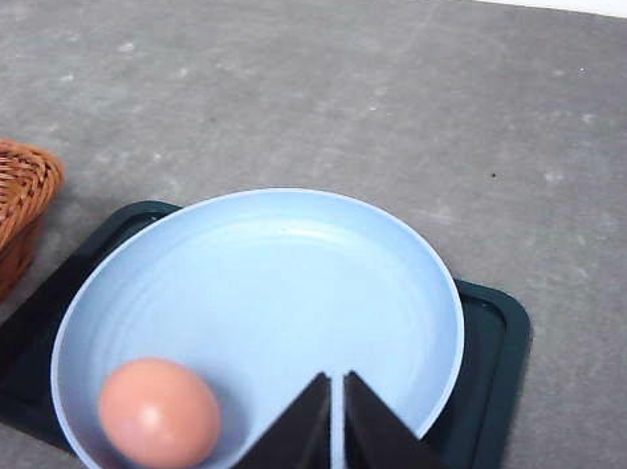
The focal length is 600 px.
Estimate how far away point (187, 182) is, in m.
0.43
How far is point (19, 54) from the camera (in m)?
0.58
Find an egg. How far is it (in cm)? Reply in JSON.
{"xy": [158, 412], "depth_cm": 24.7}
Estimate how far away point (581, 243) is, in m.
0.38
